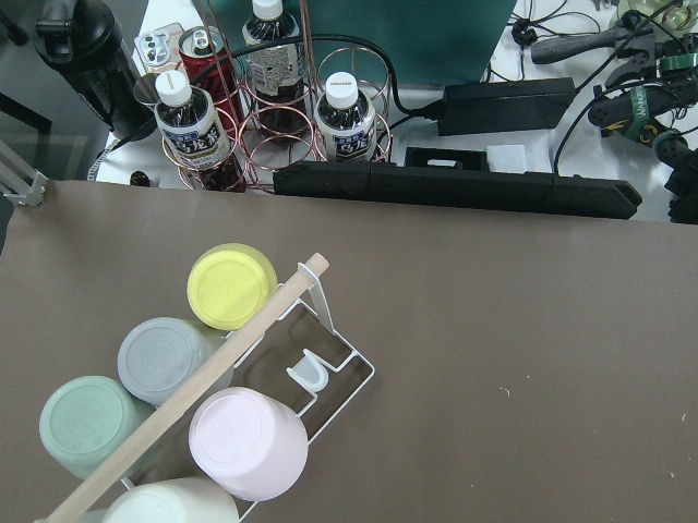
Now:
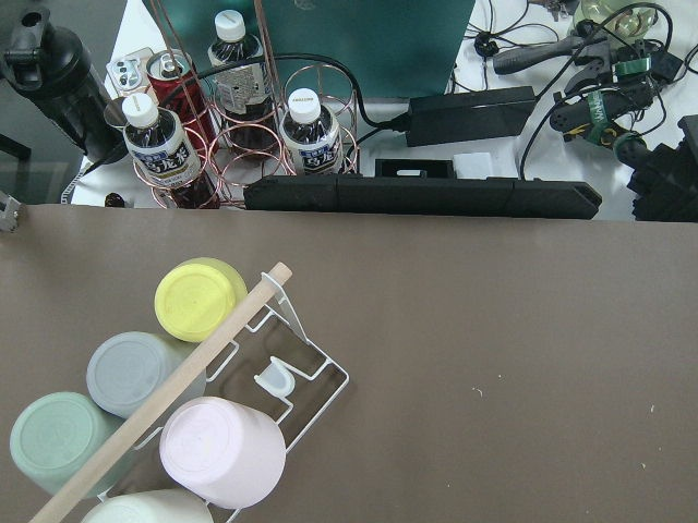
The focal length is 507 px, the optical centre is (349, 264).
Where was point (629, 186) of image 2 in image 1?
[667, 186]
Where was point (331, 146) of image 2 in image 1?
[366, 133]
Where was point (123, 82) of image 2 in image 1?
[151, 57]
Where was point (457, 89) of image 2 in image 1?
[492, 78]
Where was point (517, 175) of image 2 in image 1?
[552, 170]
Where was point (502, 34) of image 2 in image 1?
[541, 22]
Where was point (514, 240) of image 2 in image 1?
[548, 237]
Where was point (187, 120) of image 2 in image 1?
[218, 99]
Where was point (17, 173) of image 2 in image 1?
[37, 146]
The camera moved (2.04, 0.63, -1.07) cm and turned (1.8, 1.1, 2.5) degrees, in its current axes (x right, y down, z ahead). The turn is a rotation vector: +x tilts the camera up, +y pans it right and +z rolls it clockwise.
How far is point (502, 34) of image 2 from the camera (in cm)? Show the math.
Same point in image 1: (541, 22)
Lens distortion: small
Corrected for the turn = (541, 22) rotated by (-1.8, -1.1, -2.5) degrees = (517, 35)
Disparity in x = 517 - 502 = 15 px
Pixels from centre = 517 - 349 = 168 px
Depth = (focal length * move right - pixels from centre * move ahead) / disparity = (507 * 2.04 - 168 * (-1.07)) / 15 = (1034.28 - (-179.76)) / 15 = 1214.04 / 15 = 80.9 cm
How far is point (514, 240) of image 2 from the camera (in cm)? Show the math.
Same point in image 1: (548, 237)
Lens distortion: small
Corrected for the turn = (548, 237) rotated by (-1.8, -1.1, -2.5) degrees = (536, 245)
Disparity in x = 536 - 514 = 22 px
Pixels from centre = 536 - 349 = 187 px
Depth = (focal length * move right - pixels from centre * move ahead) / disparity = (507 * 2.04 - 187 * (-1.07)) / 22 = (1034.28 - (-200.09)) / 22 = 1234.37 / 22 = 56.1 cm
